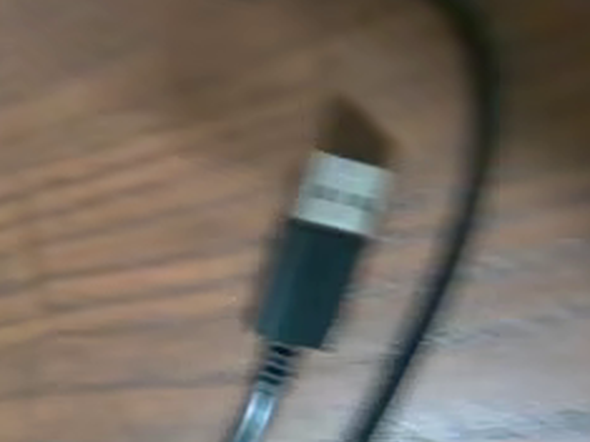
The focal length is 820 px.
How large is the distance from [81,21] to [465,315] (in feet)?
0.294

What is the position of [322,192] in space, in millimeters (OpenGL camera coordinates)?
(4, 5, -138)

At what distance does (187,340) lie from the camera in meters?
0.156

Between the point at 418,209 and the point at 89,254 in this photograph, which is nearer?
the point at 418,209

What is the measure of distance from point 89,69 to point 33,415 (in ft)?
0.247

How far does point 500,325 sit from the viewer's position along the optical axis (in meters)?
0.137

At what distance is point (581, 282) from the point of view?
13.3cm

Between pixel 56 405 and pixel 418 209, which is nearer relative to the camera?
pixel 418 209

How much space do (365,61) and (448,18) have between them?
0.014 m

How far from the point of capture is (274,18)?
0.474ft

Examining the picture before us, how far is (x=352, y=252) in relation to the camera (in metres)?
0.139

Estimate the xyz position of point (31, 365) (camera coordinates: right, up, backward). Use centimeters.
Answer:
(-5.7, -3.1, -16.9)

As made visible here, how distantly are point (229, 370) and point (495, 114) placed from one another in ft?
0.214

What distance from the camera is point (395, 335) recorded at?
0.143 metres

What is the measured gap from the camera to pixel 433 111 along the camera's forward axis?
138mm

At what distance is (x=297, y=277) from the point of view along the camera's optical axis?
0.452 feet

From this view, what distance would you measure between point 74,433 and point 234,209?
6.2 cm

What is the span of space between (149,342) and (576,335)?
7.7 cm

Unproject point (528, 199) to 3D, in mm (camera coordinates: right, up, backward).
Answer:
(36, 3, -134)

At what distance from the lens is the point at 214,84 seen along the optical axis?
0.149m

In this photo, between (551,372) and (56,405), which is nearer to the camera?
(551,372)
